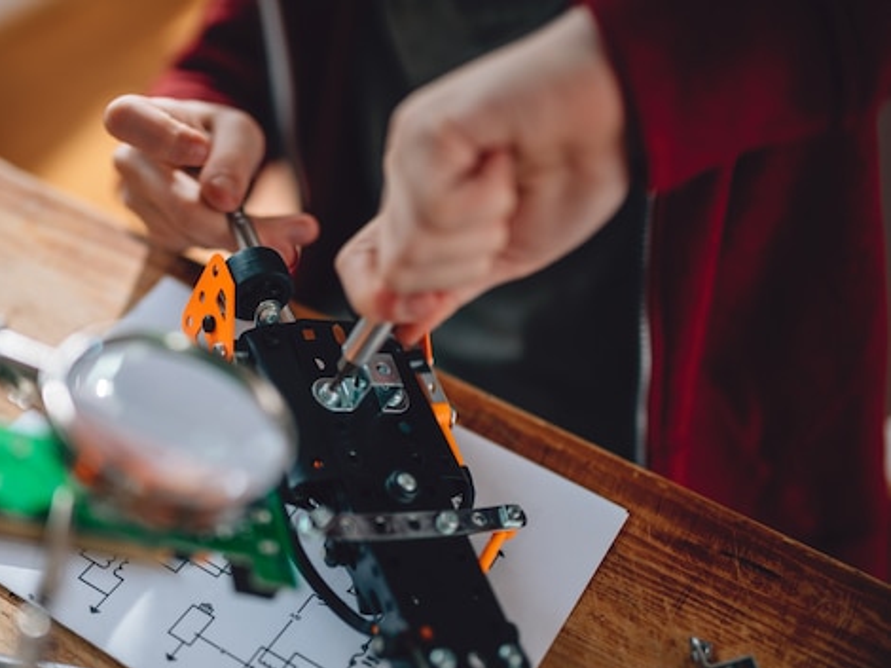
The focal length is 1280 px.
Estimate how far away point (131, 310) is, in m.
0.622
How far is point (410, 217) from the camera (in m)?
0.432
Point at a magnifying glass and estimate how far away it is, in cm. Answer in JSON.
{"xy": [167, 427], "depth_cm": 35.3}
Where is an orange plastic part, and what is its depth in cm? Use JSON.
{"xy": [213, 310], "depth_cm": 53.4}
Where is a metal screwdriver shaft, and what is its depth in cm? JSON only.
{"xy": [359, 350], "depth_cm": 47.4}
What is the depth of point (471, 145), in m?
0.424
